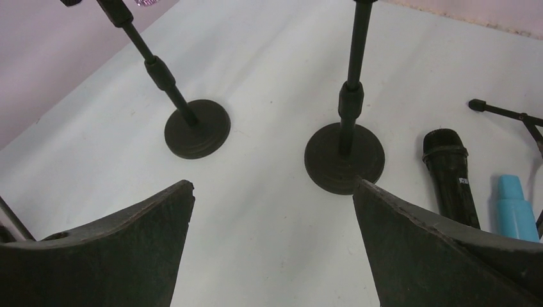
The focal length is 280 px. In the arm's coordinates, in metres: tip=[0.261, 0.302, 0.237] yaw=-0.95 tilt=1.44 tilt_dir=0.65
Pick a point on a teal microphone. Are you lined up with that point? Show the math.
Teal microphone: at (515, 208)
Going straight down, the gripper lands at: (306, 261)
Offset right in the picture ≈ 0.235 m
Offset up in the picture ≈ 0.045 m
Picture right, in the arm's axes = (cos(yaw), sin(yaw)) = (cos(-0.95), sin(-0.95)) = (0.582, -0.813)
Picture up, in the arm's axes = (-sin(yaw), cos(yaw)) = (0.813, 0.582)
Move = offset right × picture right + offset up × picture up = 0.235 × (0.582, -0.813) + 0.045 × (0.813, 0.582) = (0.173, -0.165) m
New position = tip + move = (0.261, 0.302) + (0.173, -0.165) = (0.434, 0.137) m
Length of the move = √(0.173² + (-0.165)²) = 0.239 m
Lined up (within 0.02 m)? 0.239 ≥ 0.02, so no
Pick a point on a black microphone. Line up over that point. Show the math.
Black microphone: at (451, 176)
Going straight down, the gripper lands at: (306, 261)
Offset right in the picture ≈ 0.176 m
Offset up in the picture ≈ 0.083 m
Picture right, in the arm's axes = (cos(yaw), sin(yaw)) = (cos(-0.95), sin(-0.95)) = (0.582, -0.813)
Picture up, in the arm's axes = (-sin(yaw), cos(yaw)) = (0.813, 0.582)
Move = offset right × picture right + offset up × picture up = 0.176 × (0.582, -0.813) + 0.083 × (0.813, 0.582) = (0.170, -0.095) m
New position = tip + move = (0.261, 0.302) + (0.170, -0.095) = (0.431, 0.207) m
Length of the move = √(0.170² + (-0.095)²) = 0.195 m
Already lined up (within 0.02 m)? 0.195 ≥ 0.02, so no
